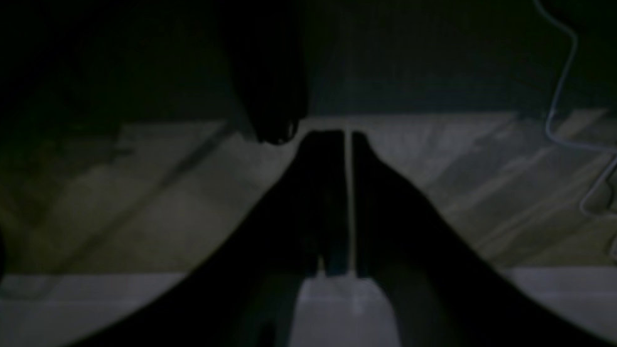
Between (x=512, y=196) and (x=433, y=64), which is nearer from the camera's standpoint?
(x=433, y=64)

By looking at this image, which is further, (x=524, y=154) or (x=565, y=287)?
(x=565, y=287)

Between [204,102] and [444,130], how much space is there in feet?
0.877

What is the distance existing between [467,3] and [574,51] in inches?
4.98

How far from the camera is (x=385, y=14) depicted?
308 millimetres

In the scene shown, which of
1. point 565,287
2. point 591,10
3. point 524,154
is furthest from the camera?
point 565,287

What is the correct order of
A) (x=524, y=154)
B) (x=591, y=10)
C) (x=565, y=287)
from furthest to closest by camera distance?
(x=565, y=287) > (x=524, y=154) > (x=591, y=10)

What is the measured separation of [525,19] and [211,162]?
37.0 centimetres

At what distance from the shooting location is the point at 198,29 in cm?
33.1

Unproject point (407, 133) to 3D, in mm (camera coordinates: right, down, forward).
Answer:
(115, -47, 392)

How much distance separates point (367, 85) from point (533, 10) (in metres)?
0.165

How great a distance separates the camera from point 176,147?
426 millimetres

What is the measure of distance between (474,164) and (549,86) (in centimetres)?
11.9

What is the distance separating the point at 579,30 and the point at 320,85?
25.4 cm

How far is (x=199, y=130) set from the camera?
1.335ft

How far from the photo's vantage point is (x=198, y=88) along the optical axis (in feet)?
1.222

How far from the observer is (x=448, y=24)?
309 mm

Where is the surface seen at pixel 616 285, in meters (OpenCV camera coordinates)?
(0.561, 0.204, 0.558)

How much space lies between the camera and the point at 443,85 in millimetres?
350

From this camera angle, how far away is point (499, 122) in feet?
1.225

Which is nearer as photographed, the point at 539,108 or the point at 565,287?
the point at 539,108

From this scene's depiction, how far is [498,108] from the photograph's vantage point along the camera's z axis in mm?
361

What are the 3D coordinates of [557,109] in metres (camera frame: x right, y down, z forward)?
(0.278, -0.072, 0.357)
